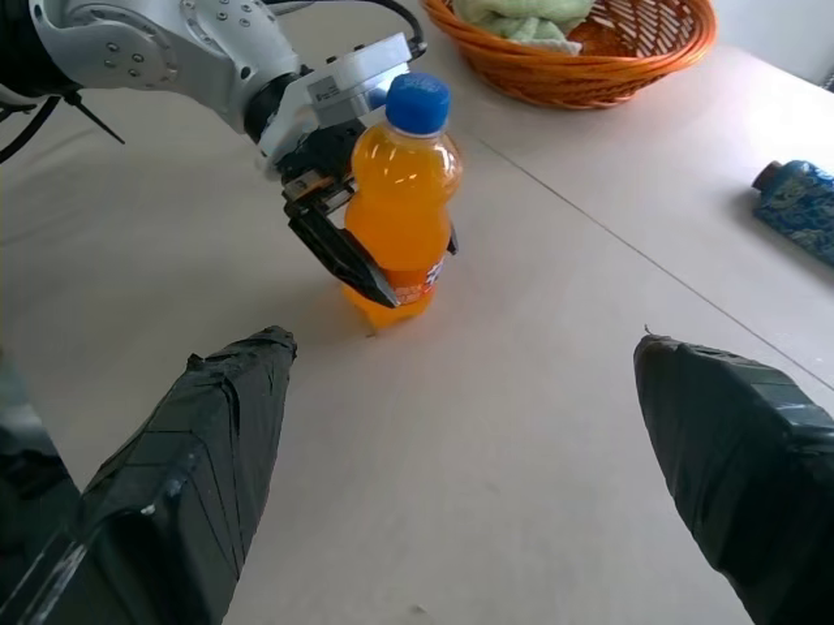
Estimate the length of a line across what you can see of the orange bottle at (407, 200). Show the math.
Actual size ≈ 4.2 cm
Edges: (354, 195), (445, 205)
Size in pixels = √((445 - 354)² + (205 - 195)²) = 92 px
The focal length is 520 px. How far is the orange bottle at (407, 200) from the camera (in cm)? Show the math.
Distance = focal length × actual size / size in pixels = 520 × 4.2 / 92 = 23.7 cm
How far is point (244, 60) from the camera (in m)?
0.26
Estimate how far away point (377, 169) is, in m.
0.22
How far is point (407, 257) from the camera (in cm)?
25.8
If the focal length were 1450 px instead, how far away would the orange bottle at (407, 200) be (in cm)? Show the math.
Distance = focal length × actual size / size in pixels = 1450 × 4.2 / 92 = 66.2 cm
